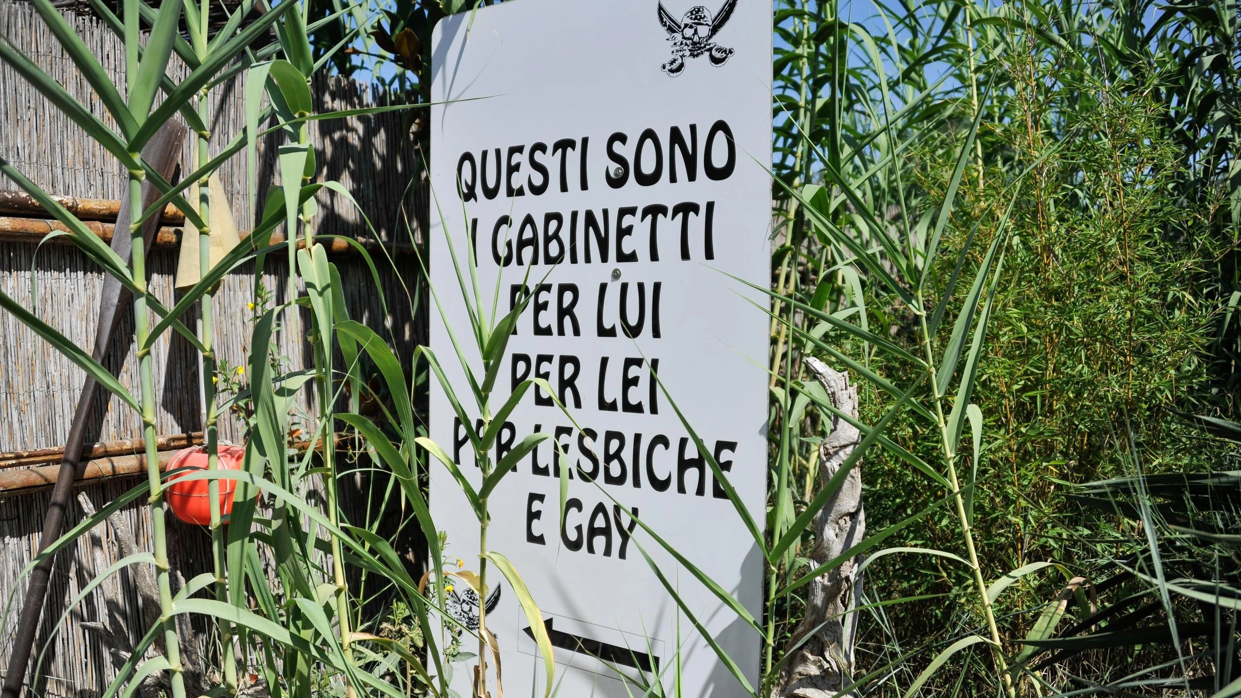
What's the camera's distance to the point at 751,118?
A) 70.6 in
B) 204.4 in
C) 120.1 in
C
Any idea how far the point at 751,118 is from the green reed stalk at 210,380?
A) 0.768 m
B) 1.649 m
B
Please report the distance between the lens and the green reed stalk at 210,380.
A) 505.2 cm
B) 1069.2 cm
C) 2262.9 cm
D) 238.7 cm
D
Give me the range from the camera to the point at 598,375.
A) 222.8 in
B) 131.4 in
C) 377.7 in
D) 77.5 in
B
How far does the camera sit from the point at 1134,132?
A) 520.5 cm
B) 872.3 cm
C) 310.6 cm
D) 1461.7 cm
C
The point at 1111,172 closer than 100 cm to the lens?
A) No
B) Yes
A
